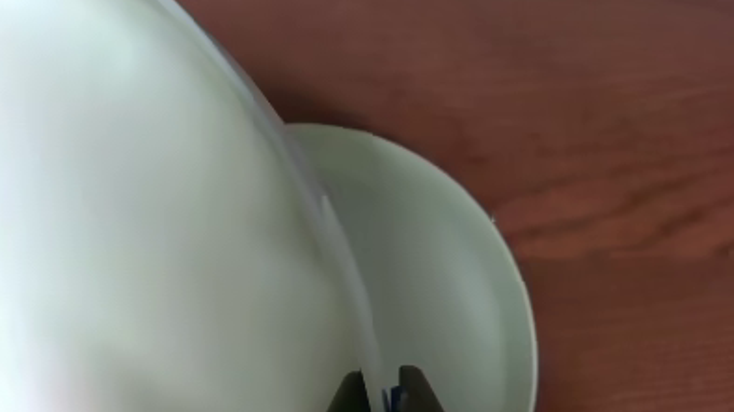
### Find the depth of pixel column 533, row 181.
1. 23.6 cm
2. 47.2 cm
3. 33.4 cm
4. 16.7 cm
3. 33.4 cm

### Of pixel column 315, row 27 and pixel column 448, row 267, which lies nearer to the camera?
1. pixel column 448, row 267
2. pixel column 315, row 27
1. pixel column 448, row 267

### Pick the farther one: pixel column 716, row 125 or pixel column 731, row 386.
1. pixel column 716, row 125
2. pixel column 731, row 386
1. pixel column 716, row 125

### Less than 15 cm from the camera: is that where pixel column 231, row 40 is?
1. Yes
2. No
2. No

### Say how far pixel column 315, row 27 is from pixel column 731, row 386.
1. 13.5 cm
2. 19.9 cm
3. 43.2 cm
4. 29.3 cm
4. 29.3 cm

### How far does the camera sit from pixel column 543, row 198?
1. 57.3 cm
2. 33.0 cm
2. 33.0 cm

